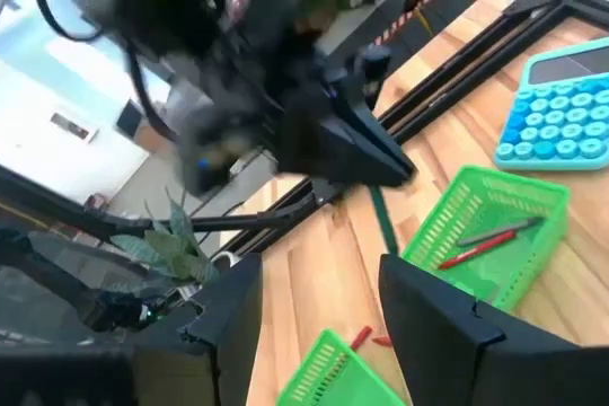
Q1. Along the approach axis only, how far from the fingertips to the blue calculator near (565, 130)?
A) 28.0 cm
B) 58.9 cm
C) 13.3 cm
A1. A

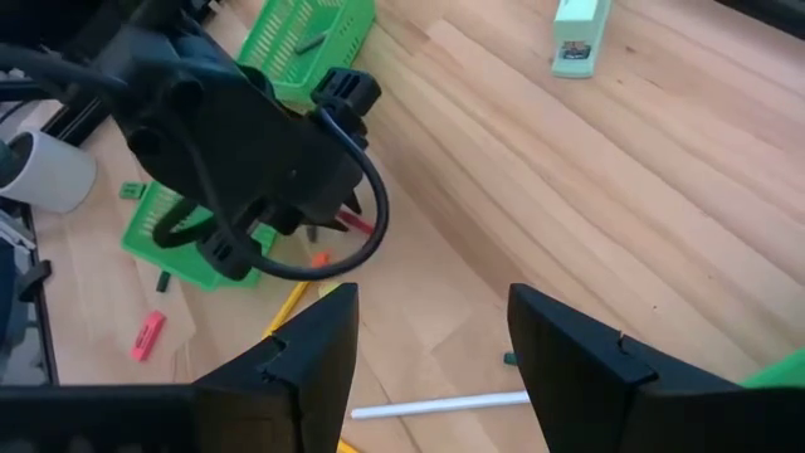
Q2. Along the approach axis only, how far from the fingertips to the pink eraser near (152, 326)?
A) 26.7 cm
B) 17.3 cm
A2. A

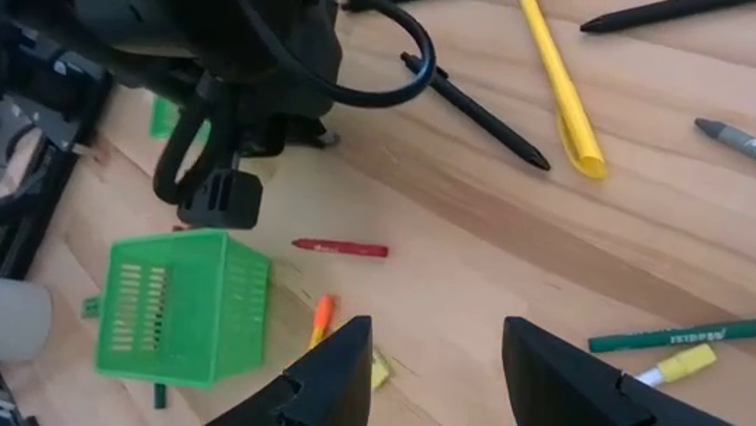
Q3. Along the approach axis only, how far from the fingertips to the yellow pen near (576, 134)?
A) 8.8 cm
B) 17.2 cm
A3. B

